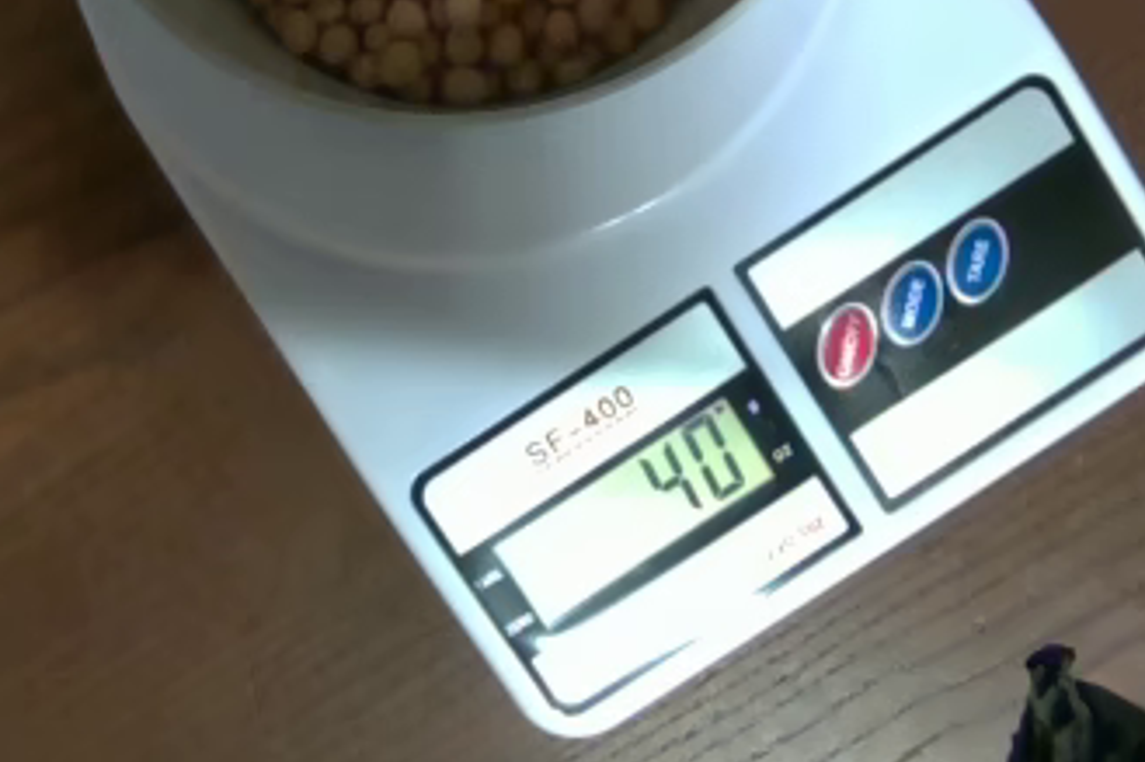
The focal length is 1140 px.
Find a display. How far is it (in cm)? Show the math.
Pixel: (697, 467)
Opposite edges: (520, 584), (751, 436)
Size in the image = √((751 - 520)² + (584 - 436)²) = 274 px
True size ≈ 5.1 cm
Depth = focal length × true size / size in the image = 1140 × 5.1 / 274 = 21.2 cm
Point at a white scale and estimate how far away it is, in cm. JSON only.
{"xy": [666, 408], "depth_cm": 21.1}
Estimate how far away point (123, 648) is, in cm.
23.5
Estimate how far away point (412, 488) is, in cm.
21.1
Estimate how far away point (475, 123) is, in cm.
14.9
